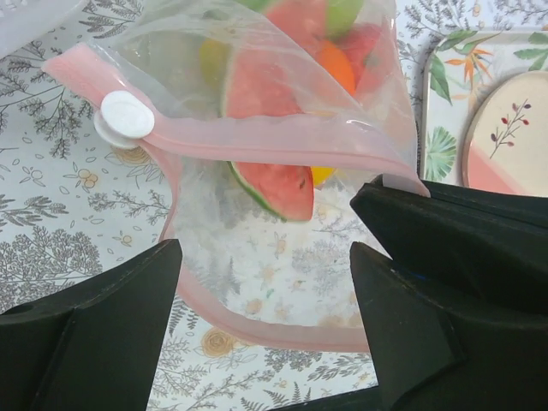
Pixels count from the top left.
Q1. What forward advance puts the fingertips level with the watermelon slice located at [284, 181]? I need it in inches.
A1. 2.9 in

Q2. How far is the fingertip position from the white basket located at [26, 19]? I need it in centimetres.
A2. 27.0 cm

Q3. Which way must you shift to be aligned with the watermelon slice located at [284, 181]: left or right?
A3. right

